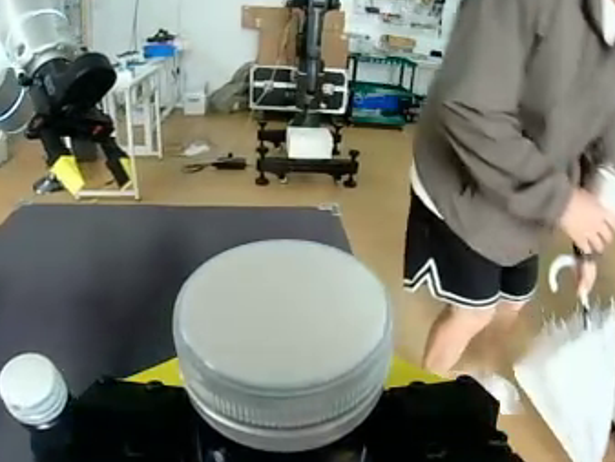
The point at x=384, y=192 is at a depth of 2596 mm.
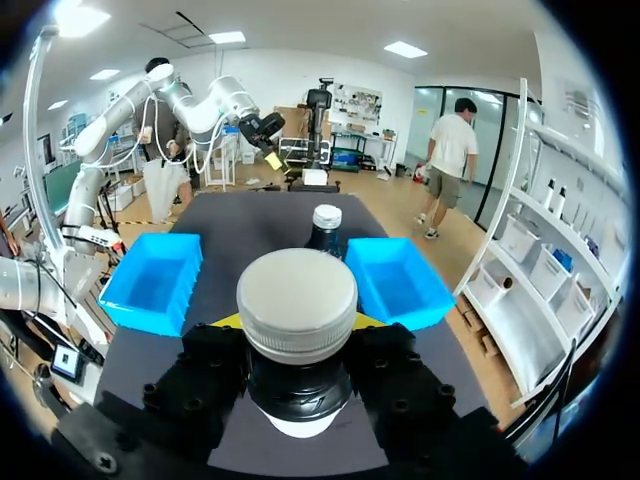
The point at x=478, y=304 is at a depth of 1101 mm.
